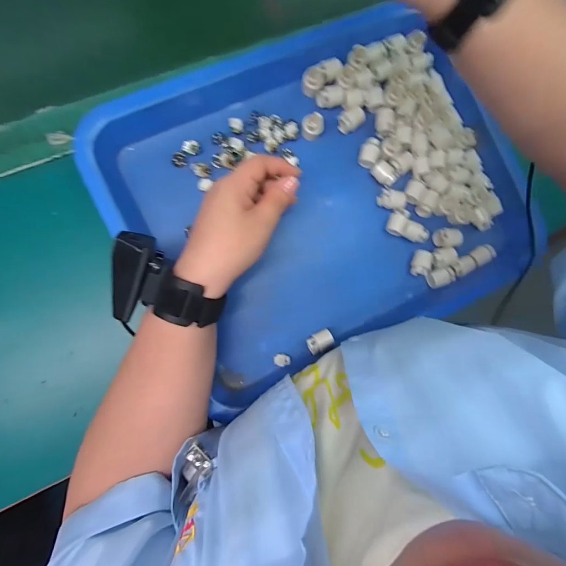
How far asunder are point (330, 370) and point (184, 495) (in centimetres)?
15.1

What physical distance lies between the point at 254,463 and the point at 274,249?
8.35 inches

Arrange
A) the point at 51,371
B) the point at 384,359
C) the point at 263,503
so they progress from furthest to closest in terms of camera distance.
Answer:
1. the point at 51,371
2. the point at 384,359
3. the point at 263,503

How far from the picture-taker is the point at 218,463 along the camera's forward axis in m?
0.23

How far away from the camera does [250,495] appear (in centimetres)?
19.8

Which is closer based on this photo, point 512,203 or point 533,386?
point 533,386

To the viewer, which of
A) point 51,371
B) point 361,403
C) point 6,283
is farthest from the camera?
point 51,371

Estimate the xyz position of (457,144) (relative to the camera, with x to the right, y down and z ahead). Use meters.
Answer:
(0.206, -0.164, 0.356)

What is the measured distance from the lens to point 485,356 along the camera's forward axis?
20.0cm

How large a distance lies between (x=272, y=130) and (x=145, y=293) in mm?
224

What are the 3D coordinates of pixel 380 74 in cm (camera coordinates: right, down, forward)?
(11.4, -24.4, 35.5)

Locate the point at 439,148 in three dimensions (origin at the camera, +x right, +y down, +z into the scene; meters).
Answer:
(0.182, -0.157, 0.352)

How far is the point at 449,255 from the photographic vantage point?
356mm

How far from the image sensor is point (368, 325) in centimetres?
35.9

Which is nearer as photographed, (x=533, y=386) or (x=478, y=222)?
(x=533, y=386)

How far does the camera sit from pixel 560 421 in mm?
156

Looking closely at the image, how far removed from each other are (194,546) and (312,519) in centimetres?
10.3

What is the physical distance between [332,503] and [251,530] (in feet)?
0.16

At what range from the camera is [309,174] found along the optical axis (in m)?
0.35

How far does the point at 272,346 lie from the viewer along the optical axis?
351 mm

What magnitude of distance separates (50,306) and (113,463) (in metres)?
0.23

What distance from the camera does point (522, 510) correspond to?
12.4cm

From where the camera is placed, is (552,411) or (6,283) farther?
(6,283)
